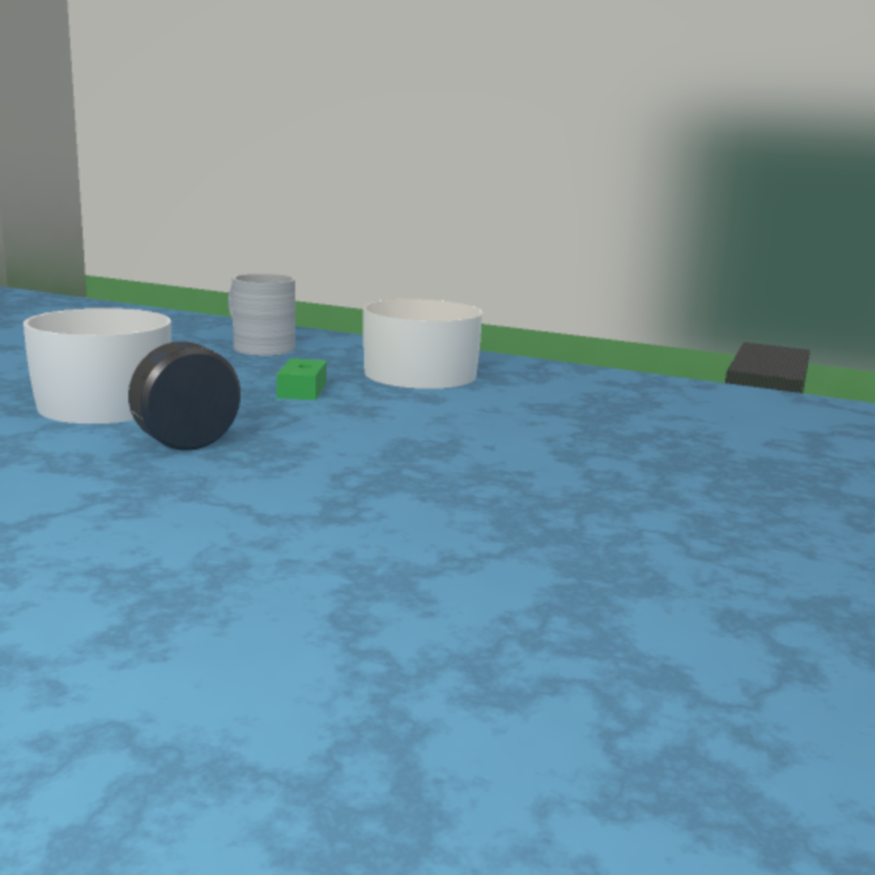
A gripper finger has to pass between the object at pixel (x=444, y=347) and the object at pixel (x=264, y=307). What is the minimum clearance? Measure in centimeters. 10.9
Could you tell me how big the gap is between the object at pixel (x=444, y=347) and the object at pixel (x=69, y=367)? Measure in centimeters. 21.2
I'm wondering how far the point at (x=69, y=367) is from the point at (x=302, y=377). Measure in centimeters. 21.6
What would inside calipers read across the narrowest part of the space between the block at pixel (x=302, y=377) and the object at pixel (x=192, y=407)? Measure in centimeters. 12.2
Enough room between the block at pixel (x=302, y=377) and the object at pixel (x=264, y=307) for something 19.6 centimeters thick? No.
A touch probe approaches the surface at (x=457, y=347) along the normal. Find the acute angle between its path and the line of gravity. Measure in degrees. 88
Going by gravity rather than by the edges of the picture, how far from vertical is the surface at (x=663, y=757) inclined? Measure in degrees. 90
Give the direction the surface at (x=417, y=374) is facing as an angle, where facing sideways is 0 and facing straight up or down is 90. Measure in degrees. 3
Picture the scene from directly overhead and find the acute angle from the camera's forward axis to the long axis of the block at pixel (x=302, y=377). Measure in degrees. 2
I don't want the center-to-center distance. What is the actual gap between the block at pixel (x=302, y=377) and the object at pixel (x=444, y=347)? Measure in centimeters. 5.1
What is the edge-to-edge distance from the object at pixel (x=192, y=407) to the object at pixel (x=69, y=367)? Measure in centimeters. 6.6
